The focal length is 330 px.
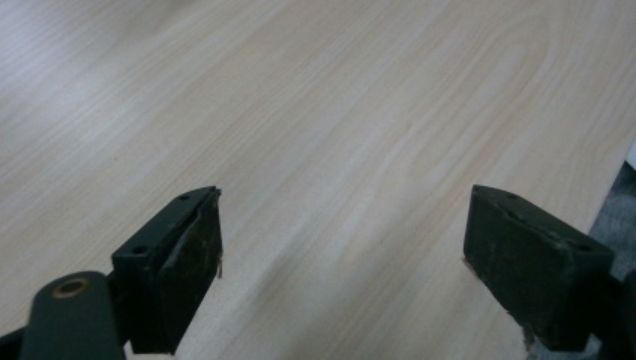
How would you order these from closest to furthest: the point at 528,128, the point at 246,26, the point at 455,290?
the point at 455,290
the point at 528,128
the point at 246,26

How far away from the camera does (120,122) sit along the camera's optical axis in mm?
172

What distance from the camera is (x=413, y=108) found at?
0.516ft

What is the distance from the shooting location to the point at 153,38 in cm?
19.8

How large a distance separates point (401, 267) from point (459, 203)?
0.121 feet

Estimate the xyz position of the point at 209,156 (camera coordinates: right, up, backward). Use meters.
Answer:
(-0.052, 0.011, -0.156)

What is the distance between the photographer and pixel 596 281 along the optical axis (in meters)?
0.06

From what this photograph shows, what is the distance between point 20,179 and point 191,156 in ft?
0.29

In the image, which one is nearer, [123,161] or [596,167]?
[596,167]

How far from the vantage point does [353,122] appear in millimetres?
157

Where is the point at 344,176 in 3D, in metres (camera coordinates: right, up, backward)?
(0.012, 0.002, -0.145)

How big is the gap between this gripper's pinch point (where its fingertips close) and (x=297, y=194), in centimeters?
3.5

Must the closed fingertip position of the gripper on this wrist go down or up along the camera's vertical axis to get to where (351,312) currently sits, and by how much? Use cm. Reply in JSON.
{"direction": "down", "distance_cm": 4.2}

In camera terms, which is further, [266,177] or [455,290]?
[266,177]

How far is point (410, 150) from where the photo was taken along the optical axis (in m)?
0.15

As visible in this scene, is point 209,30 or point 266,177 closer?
point 266,177

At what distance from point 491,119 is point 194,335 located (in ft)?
0.52

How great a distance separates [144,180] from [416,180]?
125mm

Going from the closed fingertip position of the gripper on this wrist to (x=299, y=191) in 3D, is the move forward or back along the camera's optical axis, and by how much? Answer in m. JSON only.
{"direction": "forward", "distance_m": 0.030}

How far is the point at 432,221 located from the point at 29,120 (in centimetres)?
21.5

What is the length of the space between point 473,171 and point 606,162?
0.06 m

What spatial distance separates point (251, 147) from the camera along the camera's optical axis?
156 mm

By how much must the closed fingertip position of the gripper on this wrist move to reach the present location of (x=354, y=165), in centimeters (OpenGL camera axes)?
(0.7, 1.4, -3.4)

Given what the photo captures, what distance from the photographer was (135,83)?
7.13 inches

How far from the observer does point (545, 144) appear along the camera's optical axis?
142 mm

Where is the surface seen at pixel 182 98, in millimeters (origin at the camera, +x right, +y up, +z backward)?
(-73, 44, -173)

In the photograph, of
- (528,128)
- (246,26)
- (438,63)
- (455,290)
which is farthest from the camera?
(246,26)
